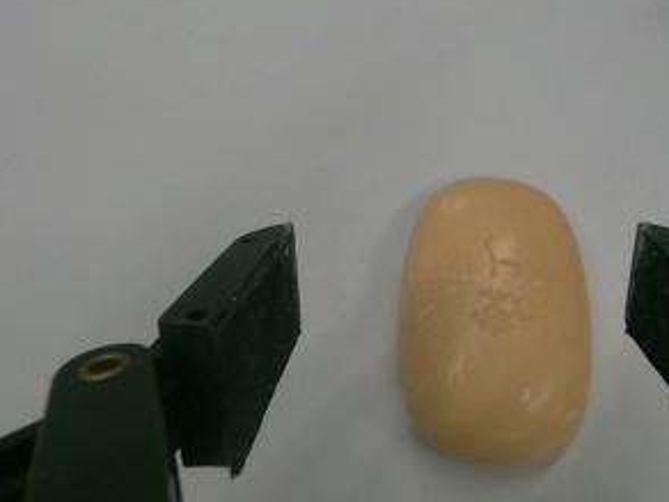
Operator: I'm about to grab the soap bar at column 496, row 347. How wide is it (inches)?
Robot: Roughly 2.2 inches.
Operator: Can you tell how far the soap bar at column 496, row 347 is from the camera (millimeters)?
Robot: 139 millimeters or so.
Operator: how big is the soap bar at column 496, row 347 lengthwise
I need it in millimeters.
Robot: Estimated 88 millimeters.
